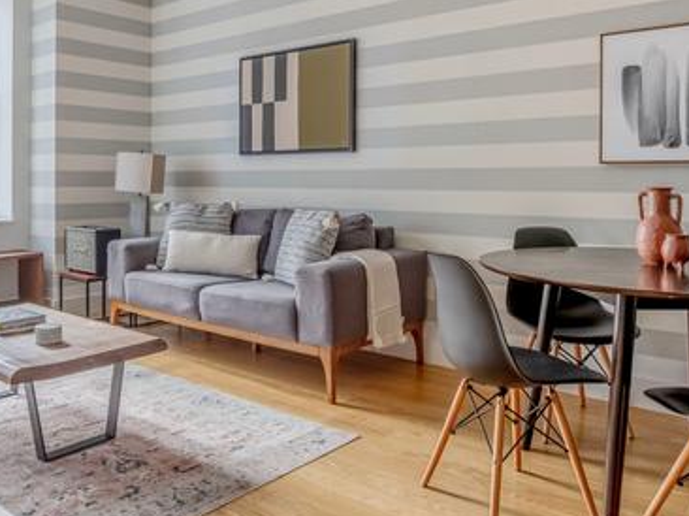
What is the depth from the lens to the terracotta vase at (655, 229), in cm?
226.6
